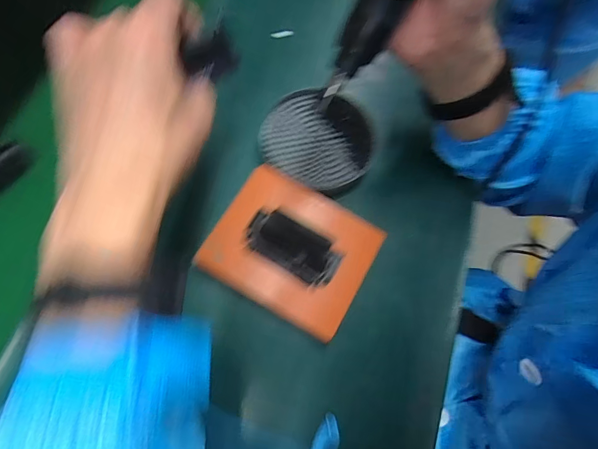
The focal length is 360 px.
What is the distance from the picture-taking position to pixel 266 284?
311 mm

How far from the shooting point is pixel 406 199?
37.1 centimetres

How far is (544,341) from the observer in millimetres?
292

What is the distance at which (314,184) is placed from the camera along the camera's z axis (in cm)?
35.4

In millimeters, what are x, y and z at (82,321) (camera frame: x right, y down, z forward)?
(-86, 38, 137)

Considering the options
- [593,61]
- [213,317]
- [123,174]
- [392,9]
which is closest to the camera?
[123,174]

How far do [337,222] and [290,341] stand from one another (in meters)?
0.115

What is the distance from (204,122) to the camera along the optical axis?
21.5 centimetres

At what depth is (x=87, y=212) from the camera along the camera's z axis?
0.159 metres

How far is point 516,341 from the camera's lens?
1.052ft

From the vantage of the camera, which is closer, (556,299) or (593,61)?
(556,299)

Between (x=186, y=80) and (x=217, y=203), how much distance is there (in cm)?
18.1

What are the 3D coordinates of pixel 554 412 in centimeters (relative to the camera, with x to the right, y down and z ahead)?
(18.4, 13.5, 26.4)

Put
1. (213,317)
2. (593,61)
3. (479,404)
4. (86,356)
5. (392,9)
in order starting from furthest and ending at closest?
(593,61)
(479,404)
(213,317)
(392,9)
(86,356)

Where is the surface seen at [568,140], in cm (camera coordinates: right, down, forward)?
(23.4, -7.2, 32.0)

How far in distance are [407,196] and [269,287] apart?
0.567 ft

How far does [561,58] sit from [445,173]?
0.492 meters

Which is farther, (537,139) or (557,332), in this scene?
(537,139)

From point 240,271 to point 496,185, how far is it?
0.272 meters

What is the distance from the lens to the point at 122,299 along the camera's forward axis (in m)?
0.147

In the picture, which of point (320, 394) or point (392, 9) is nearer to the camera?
point (392, 9)

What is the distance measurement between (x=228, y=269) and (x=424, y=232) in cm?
19.0

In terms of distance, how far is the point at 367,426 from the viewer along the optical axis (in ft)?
0.987
